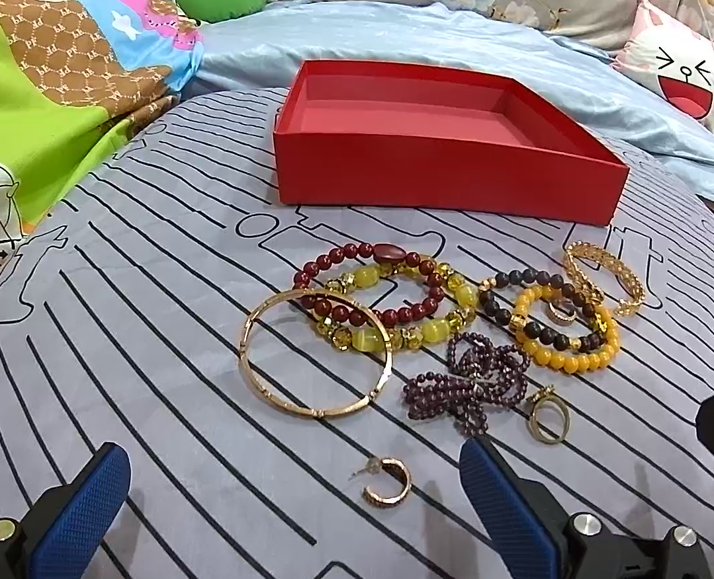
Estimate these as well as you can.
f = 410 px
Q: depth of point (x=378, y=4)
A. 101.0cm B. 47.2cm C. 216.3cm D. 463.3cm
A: A. 101.0cm
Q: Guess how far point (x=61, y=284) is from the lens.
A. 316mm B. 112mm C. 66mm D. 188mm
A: D. 188mm
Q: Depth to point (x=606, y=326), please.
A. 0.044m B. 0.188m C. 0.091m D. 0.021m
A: B. 0.188m
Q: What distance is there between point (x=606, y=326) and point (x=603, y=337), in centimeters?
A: 0.9cm
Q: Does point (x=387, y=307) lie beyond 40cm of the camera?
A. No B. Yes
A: A. No
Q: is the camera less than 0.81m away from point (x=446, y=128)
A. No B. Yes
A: B. Yes
